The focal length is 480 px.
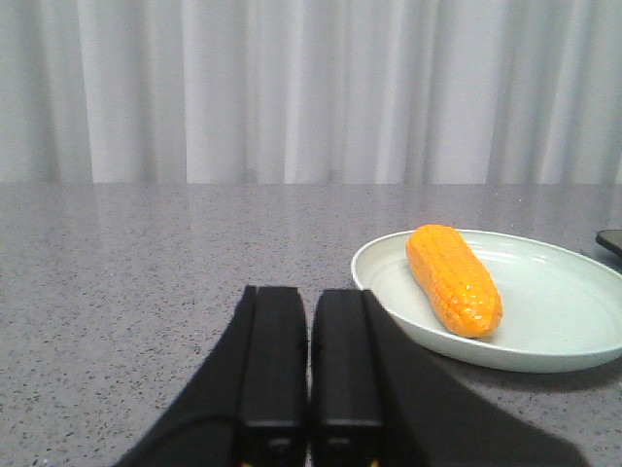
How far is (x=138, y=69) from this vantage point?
665mm

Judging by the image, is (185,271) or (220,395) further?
(185,271)

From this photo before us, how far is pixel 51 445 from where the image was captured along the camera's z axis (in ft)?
0.731

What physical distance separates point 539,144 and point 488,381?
57.4 centimetres

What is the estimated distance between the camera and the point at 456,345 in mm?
268

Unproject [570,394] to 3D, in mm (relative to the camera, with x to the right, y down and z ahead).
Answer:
(141, 100, 263)

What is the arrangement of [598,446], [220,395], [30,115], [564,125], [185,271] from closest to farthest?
1. [220,395]
2. [598,446]
3. [185,271]
4. [30,115]
5. [564,125]

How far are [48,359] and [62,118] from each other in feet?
1.607

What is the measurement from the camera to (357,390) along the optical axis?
0.267ft

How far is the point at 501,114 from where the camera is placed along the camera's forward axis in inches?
28.86

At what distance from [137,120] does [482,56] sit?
1.648 ft

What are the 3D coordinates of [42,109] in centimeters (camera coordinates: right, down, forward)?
(-37.8, -14.4, 67.4)

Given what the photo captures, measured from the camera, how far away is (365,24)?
68.9cm

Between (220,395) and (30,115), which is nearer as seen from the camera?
(220,395)

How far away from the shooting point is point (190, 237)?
49.4 centimetres

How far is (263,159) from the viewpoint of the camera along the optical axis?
2.384ft

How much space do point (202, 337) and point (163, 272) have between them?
0.372 feet

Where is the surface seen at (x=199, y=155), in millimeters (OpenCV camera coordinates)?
(-162, -82, 691)

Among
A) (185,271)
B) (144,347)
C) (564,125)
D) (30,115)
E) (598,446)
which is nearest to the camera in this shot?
(598,446)

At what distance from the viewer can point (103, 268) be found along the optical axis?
16.41 inches

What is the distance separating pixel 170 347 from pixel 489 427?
0.267 m

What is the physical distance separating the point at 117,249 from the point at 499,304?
1.130 feet

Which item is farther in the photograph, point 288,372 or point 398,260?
point 398,260
